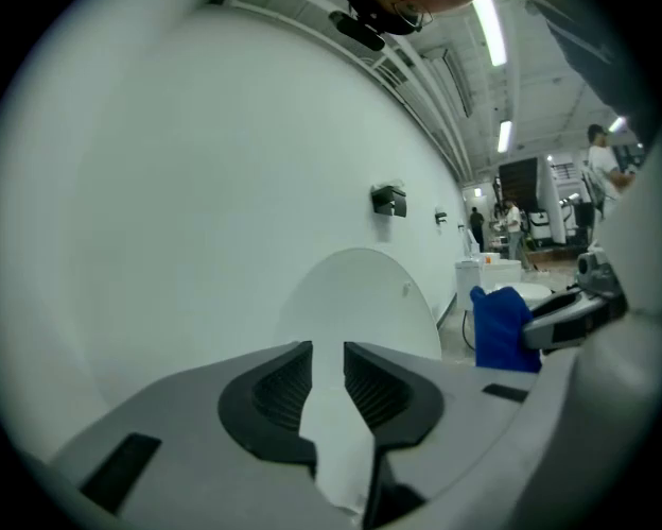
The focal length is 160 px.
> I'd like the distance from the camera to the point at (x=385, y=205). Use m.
As far as I can tell, the point at (x=385, y=205) is 0.694 m from the camera.
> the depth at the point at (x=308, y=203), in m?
The point at (x=308, y=203) lies at roughly 0.490 m from the camera.
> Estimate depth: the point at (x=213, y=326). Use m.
The camera depth at the point at (x=213, y=326) is 0.305 m.
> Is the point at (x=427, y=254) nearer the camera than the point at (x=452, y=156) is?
yes
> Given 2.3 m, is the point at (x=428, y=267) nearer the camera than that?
yes
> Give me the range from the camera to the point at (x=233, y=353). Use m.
From where the picture was taken, the point at (x=233, y=353) is about 0.326 m away.
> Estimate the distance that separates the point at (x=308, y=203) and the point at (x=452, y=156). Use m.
The real-world distance between the point at (x=308, y=203) and the point at (x=452, y=156) is approximately 4.086 m.
